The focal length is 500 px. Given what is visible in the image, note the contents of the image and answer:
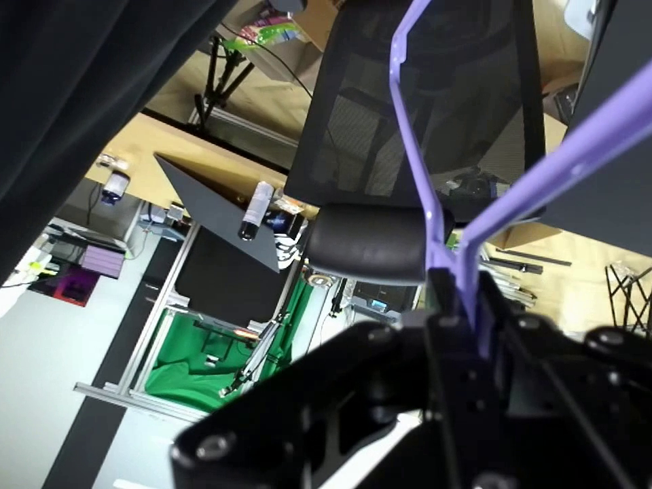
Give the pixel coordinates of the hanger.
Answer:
(575, 162)

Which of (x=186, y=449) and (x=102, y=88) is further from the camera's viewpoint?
(x=102, y=88)

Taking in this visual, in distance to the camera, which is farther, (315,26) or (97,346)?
(97,346)

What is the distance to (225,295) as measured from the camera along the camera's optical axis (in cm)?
261.6

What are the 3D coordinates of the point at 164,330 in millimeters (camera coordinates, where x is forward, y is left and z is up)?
(3038, 947, -508)

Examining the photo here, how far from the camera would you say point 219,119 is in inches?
118.64

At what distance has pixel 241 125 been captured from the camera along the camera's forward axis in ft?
9.85

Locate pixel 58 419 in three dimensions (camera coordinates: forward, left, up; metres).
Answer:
(3.869, 1.963, -1.294)

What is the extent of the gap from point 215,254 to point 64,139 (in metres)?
2.31

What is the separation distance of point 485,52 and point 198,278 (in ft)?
6.66

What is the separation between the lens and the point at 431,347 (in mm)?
113

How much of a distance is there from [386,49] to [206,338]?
3.39 m

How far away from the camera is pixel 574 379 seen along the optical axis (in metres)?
0.09

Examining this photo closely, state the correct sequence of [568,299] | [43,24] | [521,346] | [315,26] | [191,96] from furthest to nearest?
[568,299]
[191,96]
[315,26]
[43,24]
[521,346]

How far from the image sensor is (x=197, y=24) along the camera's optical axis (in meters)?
0.45

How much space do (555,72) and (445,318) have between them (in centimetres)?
171.8

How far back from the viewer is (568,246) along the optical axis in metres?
2.89

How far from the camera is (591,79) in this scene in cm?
77.0
